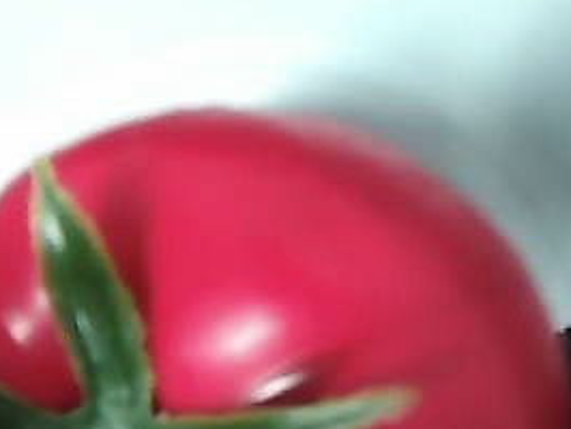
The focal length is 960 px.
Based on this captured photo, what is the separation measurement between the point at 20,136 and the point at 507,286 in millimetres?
91

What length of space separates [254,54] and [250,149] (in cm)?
6.2

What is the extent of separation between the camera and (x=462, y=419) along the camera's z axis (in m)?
0.089

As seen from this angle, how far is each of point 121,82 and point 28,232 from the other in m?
0.066

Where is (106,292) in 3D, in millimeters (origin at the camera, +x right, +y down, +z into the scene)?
(-16, 7, 85)

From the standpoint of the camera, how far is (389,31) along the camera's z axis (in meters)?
0.153

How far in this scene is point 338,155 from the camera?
9.7 centimetres

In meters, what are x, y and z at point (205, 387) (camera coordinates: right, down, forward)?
(-0.007, 0.015, 0.085)

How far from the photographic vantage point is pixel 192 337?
86mm

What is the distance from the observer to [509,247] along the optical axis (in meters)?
0.102

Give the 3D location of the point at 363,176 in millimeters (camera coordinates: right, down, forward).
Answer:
(8, -4, 96)

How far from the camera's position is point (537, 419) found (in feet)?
0.306

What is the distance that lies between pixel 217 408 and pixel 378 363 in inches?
0.57

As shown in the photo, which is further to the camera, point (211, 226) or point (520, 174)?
point (520, 174)

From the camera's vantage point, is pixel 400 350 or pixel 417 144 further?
pixel 417 144

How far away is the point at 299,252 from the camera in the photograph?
0.089 metres

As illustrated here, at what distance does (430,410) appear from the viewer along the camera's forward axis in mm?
87

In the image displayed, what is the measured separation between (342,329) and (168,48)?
0.082m

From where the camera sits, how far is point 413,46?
0.153 metres

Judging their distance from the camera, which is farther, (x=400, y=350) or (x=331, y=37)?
(x=331, y=37)
